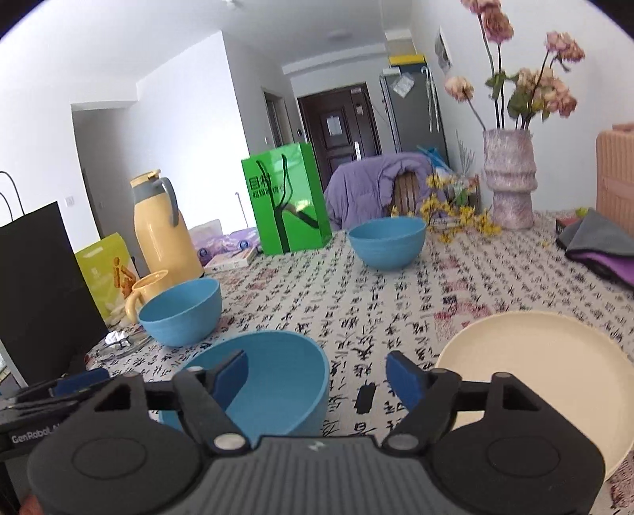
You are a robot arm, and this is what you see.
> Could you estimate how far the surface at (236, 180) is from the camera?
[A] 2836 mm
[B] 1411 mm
A
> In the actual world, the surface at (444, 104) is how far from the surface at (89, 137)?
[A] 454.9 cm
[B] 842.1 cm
A
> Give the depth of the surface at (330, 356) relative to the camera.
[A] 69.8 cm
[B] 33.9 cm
B
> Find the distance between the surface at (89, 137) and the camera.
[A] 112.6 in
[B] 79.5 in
A
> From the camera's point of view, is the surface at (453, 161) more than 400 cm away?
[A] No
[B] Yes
A
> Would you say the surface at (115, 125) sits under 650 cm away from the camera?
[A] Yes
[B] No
A
